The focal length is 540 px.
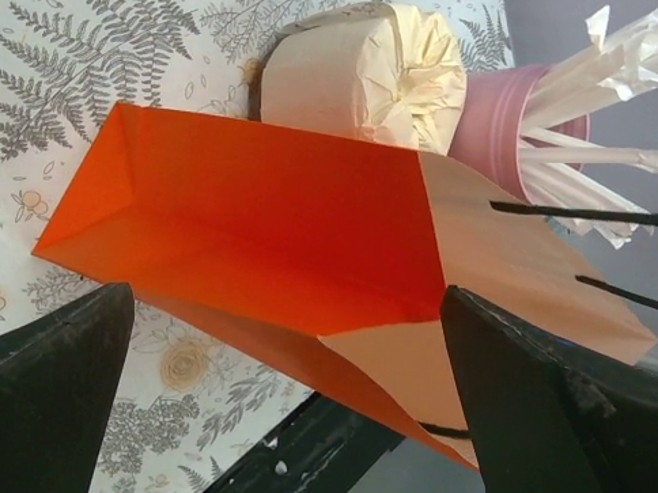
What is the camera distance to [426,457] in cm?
63.0

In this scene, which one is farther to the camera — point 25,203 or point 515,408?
point 25,203

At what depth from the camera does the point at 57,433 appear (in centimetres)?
10.0

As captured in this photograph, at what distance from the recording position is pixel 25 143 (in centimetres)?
30.4

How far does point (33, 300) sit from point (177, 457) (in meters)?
0.170

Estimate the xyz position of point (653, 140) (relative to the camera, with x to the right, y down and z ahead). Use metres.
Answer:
(0.358, -0.118, 0.606)

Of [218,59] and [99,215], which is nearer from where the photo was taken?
[99,215]

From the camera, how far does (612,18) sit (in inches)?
22.17

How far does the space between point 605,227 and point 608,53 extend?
0.364ft

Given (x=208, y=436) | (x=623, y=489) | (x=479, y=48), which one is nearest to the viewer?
(x=623, y=489)

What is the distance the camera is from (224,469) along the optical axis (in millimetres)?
441

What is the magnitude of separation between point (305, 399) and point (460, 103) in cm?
28.7

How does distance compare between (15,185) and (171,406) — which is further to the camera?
(171,406)

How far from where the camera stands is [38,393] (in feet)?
0.303

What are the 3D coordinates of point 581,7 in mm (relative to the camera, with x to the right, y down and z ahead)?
(269, -256, 578)

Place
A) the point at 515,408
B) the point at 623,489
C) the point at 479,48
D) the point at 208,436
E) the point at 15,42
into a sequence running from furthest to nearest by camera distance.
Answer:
the point at 479,48 → the point at 208,436 → the point at 15,42 → the point at 515,408 → the point at 623,489

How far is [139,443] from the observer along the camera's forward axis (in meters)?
0.386

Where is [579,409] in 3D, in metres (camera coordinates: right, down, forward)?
(0.037, 0.024, 0.082)

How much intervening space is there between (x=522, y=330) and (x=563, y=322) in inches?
5.72

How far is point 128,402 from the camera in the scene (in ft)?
1.230

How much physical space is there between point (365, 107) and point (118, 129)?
0.151 m

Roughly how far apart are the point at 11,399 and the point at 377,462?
539 millimetres

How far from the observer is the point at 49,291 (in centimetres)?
32.7
